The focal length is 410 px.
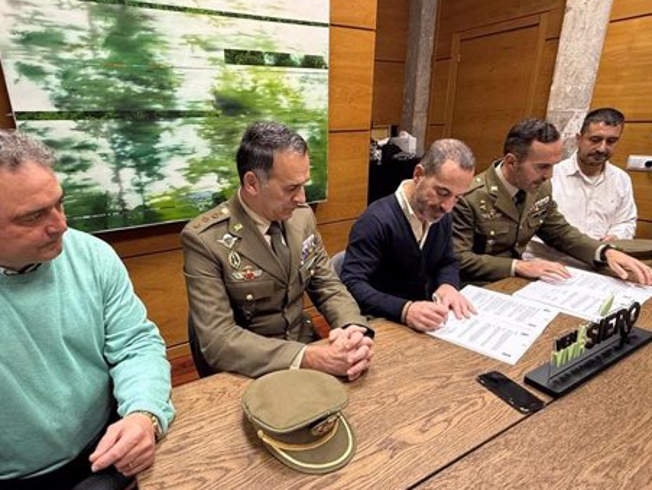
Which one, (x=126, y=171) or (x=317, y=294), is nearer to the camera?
(x=317, y=294)

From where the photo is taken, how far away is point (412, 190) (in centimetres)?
177

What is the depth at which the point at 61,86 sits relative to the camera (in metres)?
1.83

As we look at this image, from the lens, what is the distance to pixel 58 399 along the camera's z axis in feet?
3.10

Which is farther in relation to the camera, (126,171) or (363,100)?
(363,100)

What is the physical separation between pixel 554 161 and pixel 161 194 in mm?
1957

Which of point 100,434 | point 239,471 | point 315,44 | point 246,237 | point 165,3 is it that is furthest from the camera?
point 315,44

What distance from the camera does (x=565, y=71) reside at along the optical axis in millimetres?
3502

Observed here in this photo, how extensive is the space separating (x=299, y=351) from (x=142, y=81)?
168 centimetres

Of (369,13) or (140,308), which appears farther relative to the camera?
(369,13)

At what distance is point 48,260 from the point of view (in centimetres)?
95

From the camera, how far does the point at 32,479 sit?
37.3 inches

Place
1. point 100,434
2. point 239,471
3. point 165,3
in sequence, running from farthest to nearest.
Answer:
point 165,3 → point 100,434 → point 239,471

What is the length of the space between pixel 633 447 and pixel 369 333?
628mm

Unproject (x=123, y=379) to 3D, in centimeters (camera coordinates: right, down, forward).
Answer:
(-52, 34, 99)

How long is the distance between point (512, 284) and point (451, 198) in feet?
1.37

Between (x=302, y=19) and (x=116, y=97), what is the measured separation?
46.4 inches

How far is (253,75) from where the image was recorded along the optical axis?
237cm

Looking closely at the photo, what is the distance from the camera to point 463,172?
160 cm

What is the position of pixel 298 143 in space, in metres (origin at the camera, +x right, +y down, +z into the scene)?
(-0.09, -0.32, 1.33)

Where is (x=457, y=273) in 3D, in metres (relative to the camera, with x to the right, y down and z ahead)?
(0.58, 0.14, 1.91)

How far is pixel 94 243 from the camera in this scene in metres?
1.14

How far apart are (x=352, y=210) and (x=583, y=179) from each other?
147 cm
